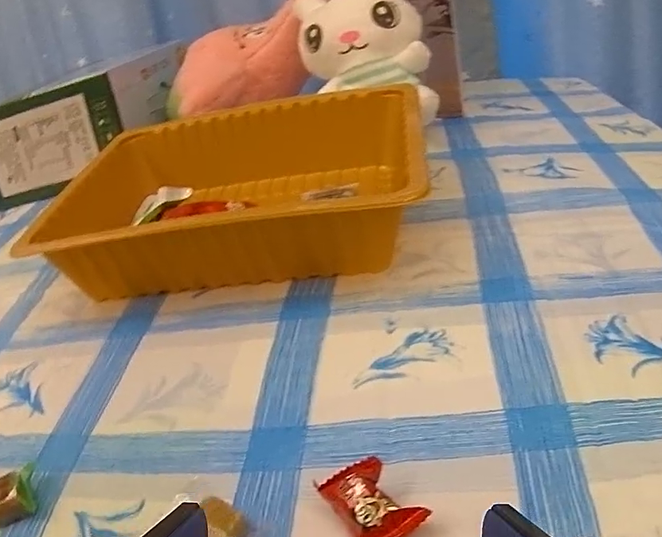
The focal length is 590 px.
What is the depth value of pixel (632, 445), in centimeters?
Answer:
21.8
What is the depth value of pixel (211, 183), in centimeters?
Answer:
53.0
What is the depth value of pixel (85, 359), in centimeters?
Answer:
34.8
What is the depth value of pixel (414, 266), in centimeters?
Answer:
37.3
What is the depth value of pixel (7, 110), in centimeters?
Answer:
60.9
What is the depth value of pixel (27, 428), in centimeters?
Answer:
29.8
